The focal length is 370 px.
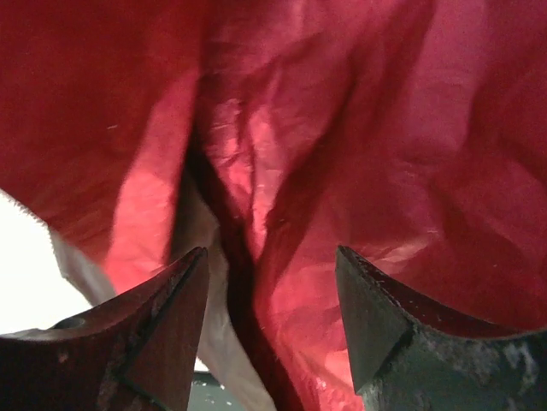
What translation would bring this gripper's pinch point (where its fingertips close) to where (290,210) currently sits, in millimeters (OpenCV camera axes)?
(9, -18, 45)

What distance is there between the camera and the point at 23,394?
0.149ft

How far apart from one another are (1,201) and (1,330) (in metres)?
0.303

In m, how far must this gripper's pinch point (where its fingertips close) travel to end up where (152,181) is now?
0.066

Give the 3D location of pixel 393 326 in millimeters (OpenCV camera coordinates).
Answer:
(25, 25, 77)

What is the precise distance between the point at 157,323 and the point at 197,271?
39 mm

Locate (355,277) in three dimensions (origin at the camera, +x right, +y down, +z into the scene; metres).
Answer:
(0.025, 0.022, 0.113)

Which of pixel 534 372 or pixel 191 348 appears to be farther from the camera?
pixel 191 348

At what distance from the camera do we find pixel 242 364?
21.9cm

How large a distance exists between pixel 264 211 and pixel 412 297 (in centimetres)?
11.5

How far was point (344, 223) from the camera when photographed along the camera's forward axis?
7.33 inches

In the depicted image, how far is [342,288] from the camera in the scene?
0.133m

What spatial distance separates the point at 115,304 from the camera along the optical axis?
0.088 m

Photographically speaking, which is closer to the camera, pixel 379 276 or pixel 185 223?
pixel 379 276

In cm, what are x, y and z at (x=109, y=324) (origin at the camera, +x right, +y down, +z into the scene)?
(-3.2, 2.3, 7.2)

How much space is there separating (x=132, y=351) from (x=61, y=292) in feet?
1.217

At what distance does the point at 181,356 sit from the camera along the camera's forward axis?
10.4 centimetres

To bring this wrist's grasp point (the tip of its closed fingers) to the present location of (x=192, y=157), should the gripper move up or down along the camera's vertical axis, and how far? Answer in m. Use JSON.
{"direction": "up", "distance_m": 0.046}

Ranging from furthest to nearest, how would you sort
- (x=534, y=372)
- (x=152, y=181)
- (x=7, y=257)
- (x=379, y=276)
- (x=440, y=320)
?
1. (x=7, y=257)
2. (x=152, y=181)
3. (x=379, y=276)
4. (x=440, y=320)
5. (x=534, y=372)

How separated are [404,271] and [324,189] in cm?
5.8

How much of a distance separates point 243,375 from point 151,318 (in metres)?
0.160

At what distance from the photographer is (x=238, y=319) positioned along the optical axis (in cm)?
21.0

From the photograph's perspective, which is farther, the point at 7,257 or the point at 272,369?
the point at 7,257

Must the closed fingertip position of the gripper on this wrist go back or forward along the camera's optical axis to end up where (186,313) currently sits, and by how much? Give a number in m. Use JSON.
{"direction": "back", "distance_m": 0.038}

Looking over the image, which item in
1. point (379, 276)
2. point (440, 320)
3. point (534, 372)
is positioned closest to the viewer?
point (534, 372)

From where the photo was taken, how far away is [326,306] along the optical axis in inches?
7.13

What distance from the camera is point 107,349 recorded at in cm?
6.0
